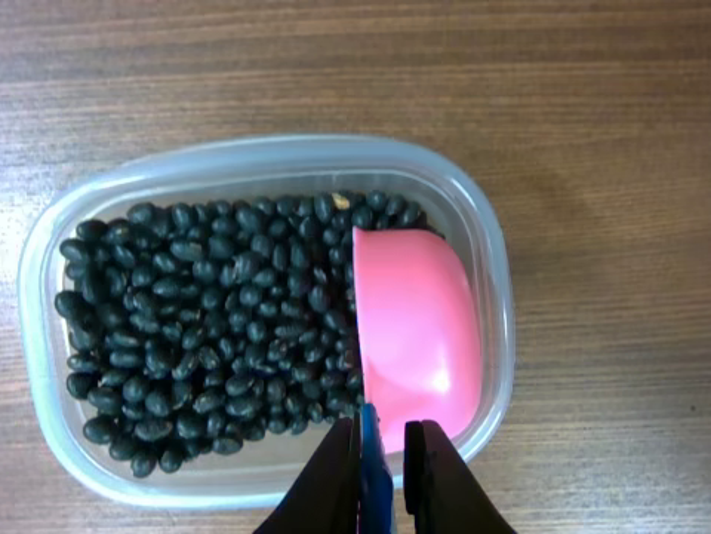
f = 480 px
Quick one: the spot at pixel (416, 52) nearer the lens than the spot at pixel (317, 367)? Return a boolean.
false
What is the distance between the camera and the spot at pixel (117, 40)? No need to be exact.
23 cm
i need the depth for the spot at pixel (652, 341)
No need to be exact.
22 cm
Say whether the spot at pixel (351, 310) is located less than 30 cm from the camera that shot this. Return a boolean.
true
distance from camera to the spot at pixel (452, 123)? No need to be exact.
22 cm
